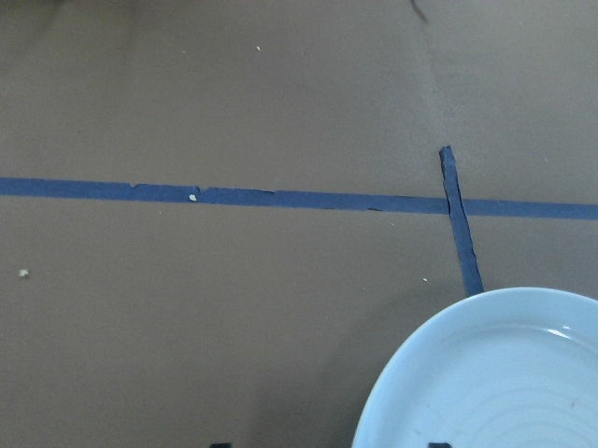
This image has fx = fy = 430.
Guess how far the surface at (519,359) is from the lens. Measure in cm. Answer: I'd say 19.4 centimetres.
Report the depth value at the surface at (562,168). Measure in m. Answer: Approximately 0.263 metres.
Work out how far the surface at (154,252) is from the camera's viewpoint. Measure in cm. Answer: The surface at (154,252) sits about 20.1 centimetres away.
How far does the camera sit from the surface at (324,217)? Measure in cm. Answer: It's 22.3 centimetres away.
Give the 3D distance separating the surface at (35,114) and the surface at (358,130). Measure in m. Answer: Somewhere around 0.173 metres.
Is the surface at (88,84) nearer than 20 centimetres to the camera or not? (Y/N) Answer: N
